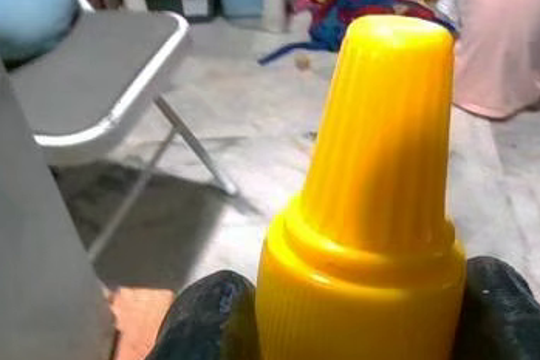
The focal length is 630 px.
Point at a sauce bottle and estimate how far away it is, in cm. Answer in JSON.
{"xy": [361, 263], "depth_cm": 7.2}
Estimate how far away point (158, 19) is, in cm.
98.9
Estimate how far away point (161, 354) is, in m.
0.071
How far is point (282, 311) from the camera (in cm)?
7.9
